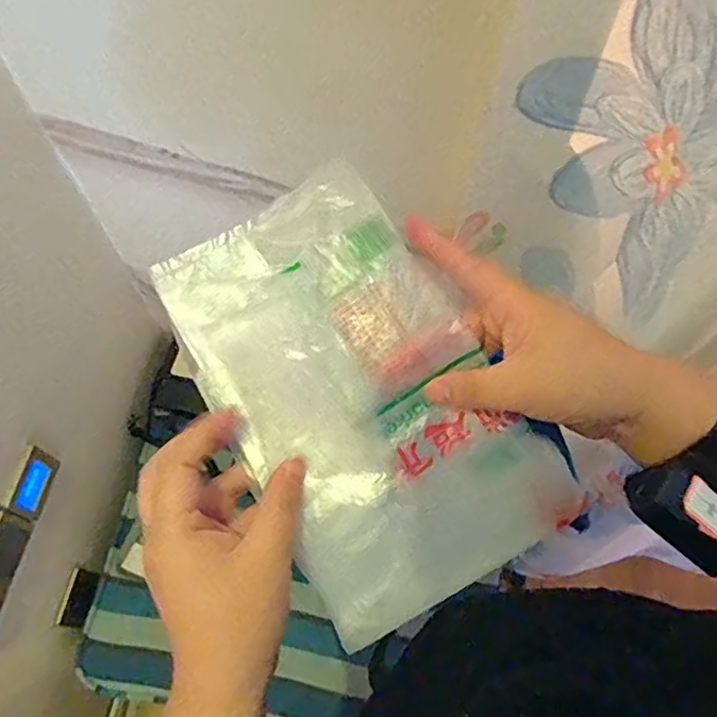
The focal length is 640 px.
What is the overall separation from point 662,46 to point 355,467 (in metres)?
0.420

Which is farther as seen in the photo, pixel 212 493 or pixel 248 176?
pixel 248 176

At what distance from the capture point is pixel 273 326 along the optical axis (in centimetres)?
34.5

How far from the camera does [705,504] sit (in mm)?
330

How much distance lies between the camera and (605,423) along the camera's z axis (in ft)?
1.162

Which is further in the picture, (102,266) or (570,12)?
(102,266)

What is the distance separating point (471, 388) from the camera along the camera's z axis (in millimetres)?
356

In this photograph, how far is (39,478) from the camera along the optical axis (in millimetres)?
865

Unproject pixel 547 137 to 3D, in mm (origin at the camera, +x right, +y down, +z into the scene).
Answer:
(184, -216, 628)

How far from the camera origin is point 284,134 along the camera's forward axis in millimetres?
724

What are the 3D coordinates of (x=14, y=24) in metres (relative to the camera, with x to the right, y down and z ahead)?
(-0.346, -0.335, 0.646)

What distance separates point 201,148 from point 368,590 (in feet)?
1.937

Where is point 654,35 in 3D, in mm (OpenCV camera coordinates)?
(233, -254, 505)

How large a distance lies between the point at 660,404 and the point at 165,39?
58.3 centimetres

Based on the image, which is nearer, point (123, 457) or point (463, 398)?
point (463, 398)

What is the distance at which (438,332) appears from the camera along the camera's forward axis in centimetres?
37.3

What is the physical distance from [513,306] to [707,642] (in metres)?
0.266

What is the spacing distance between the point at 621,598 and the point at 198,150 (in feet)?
2.113

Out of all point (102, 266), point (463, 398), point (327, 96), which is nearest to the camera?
point (463, 398)

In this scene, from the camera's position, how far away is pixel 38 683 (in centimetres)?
93.0

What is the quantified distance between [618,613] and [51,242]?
984 mm

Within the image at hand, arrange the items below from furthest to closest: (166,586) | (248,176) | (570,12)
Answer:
1. (248,176)
2. (570,12)
3. (166,586)

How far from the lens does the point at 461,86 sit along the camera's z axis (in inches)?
23.67
